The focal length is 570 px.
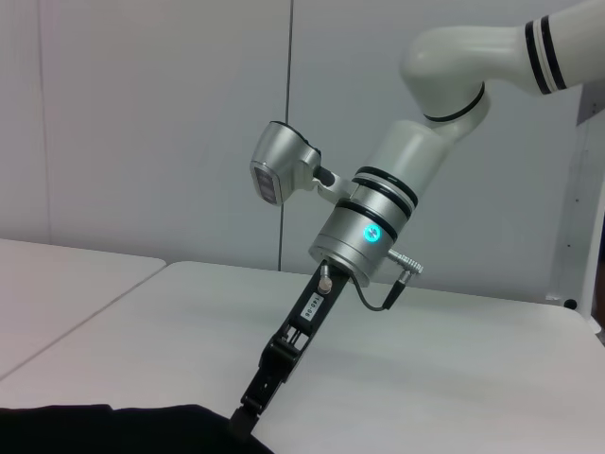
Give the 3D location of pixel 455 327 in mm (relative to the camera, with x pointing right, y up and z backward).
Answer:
(185, -114, -674)

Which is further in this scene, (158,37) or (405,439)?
(158,37)

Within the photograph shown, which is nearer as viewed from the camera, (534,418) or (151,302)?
(534,418)

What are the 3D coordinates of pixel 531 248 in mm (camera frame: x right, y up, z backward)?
(314, -25, -774)

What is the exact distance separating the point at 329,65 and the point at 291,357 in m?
0.46

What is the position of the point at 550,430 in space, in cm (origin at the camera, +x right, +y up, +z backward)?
(21.0, -16.6, -48.0)

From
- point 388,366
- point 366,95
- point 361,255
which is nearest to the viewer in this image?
point 361,255

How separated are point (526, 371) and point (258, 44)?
50.9 centimetres

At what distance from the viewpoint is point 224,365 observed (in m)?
0.56

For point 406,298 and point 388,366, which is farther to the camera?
point 406,298

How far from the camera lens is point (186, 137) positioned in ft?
2.67

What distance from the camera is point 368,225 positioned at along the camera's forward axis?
427 millimetres

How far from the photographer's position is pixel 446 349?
0.62 m

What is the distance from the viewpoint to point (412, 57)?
0.46 meters

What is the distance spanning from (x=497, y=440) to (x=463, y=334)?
0.664ft

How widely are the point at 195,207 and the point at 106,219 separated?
142mm

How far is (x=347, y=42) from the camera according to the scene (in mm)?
740

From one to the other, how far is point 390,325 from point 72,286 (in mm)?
396

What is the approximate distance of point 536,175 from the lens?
0.75 meters

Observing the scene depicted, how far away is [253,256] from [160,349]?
284mm

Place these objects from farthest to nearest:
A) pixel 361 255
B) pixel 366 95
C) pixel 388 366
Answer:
pixel 366 95, pixel 388 366, pixel 361 255

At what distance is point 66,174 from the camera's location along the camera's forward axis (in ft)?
2.82

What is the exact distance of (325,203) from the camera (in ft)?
2.63
